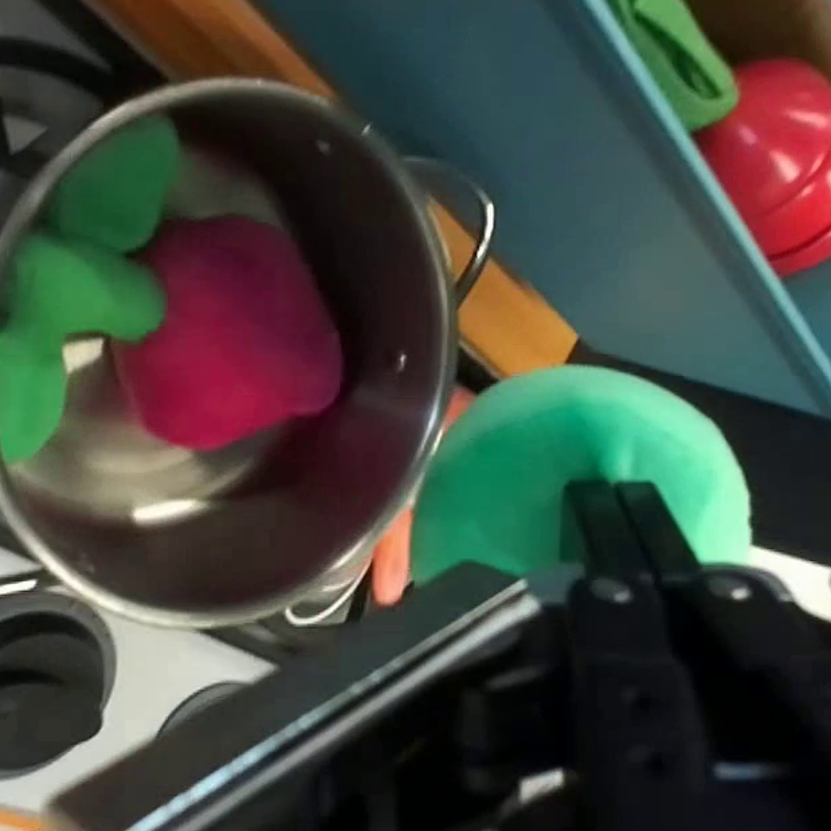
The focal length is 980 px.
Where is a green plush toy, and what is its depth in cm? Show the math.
Location: (567, 426)
Edges: (426, 478), (736, 460)
Size in pixels = sqrt((736 - 426)^2 + (478 - 460)^2) = 311 px
Physical size: about 5.6 cm
Distance from the camera = focal length * physical size / size in pixels = 980 * 5.6 / 311 = 17.6 cm
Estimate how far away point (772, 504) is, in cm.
34.1
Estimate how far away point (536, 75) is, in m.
0.229
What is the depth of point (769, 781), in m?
0.095
